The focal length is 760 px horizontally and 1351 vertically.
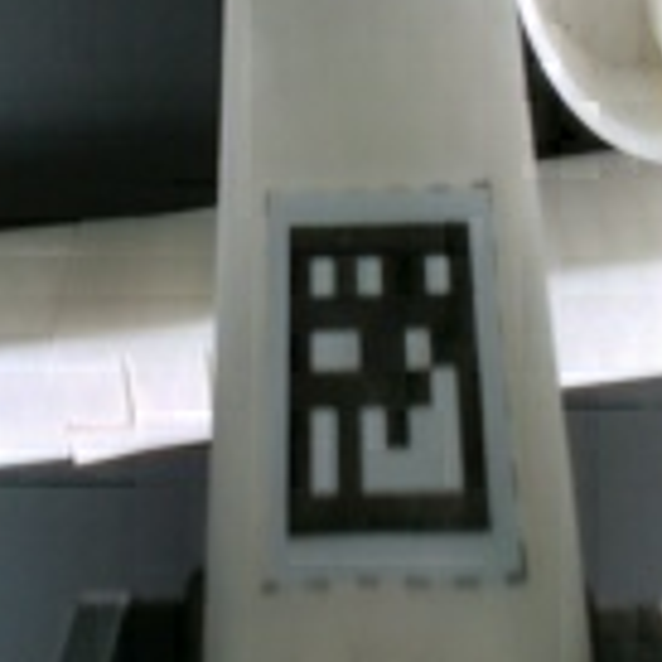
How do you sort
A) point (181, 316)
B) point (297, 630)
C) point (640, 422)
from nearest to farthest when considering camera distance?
point (297, 630)
point (181, 316)
point (640, 422)

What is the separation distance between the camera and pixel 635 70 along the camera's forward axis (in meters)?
0.18

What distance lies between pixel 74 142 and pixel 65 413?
0.131ft

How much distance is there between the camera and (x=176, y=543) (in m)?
0.25

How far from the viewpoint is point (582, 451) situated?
241 millimetres

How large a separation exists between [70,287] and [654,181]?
0.15 m

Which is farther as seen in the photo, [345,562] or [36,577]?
[36,577]

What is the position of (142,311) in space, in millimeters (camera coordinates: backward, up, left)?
(-185, 3, 45)

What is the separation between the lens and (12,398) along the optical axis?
18.5 centimetres

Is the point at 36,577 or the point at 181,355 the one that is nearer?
the point at 181,355

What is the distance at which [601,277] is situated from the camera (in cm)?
18.5

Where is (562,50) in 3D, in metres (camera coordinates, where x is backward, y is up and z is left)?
(-0.169, 0.035, -0.052)

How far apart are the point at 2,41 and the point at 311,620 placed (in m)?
0.15

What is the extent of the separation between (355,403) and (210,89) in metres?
0.13

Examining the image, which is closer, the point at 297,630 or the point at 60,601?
the point at 297,630

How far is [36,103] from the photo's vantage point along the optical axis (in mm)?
193

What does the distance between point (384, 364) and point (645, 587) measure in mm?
216

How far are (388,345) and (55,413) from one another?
13.1cm

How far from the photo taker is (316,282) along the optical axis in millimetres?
80

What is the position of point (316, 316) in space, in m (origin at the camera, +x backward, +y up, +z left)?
(-0.079, 0.001, 0.002)

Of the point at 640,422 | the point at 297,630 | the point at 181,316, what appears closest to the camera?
the point at 297,630

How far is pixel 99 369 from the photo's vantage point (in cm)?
18.3

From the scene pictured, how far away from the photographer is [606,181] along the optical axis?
19.7cm
